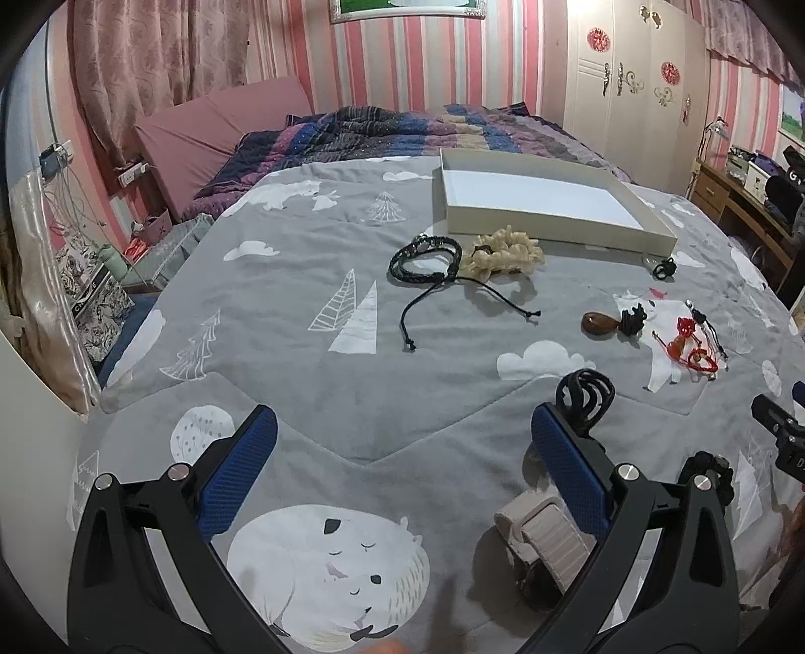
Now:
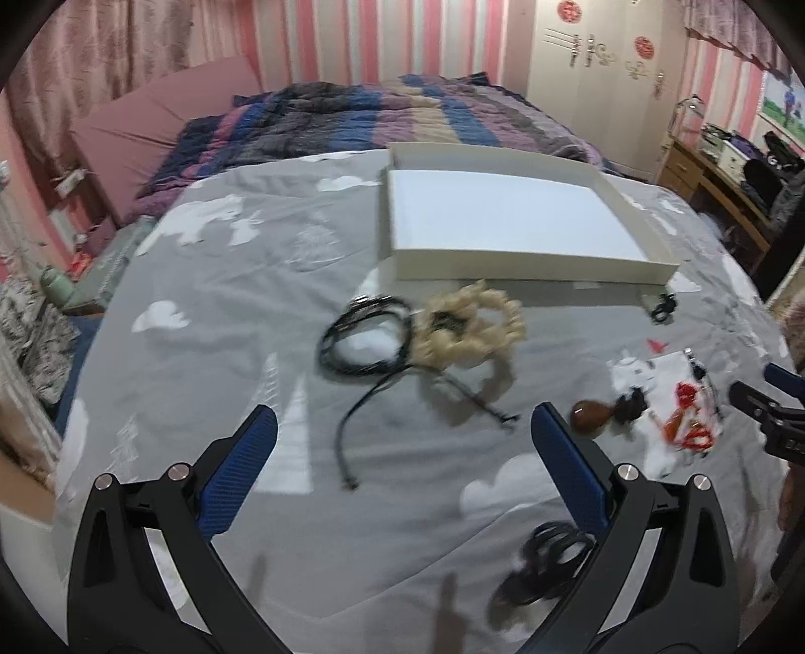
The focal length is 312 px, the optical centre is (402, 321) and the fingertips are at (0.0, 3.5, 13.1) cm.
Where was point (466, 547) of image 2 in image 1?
[503, 402]
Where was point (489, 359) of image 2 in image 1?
[518, 281]
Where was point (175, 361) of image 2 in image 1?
[266, 276]
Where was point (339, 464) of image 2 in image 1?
[402, 333]
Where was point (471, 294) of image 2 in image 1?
[503, 234]
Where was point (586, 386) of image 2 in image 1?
[596, 305]
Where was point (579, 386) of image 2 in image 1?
[590, 304]
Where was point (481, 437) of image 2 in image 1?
[511, 324]
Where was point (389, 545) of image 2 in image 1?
[438, 391]
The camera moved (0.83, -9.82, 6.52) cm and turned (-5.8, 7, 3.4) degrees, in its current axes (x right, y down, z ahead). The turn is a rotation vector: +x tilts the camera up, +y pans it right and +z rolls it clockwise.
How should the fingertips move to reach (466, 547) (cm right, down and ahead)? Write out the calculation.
In image 1: (503, 402)
Lens distortion: too large to triangulate
Depth by eye ≈ 13.8 cm
Right of the camera ≈ 3.6 cm
Down from the camera ≈ 12.7 cm
From the fingertips = (right, down, depth) - fingertips = (3.6, 12.7, 13.8) - (0.0, 3.5, 13.1) = (3.6, 9.2, 0.7) cm
Between the fingers? no
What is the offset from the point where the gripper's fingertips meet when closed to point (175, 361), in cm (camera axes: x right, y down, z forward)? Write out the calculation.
In image 1: (266, 276)
Lens distortion: too large to triangulate
Depth by eye ≈ 20.1 cm
Right of the camera ≈ -18.3 cm
Down from the camera ≈ 3.3 cm
From the fingertips = (right, down, depth) - fingertips = (-18.3, 3.3, 20.1) - (0.0, 3.5, 13.1) = (-18.3, -0.2, 7.0) cm
Between the fingers? no
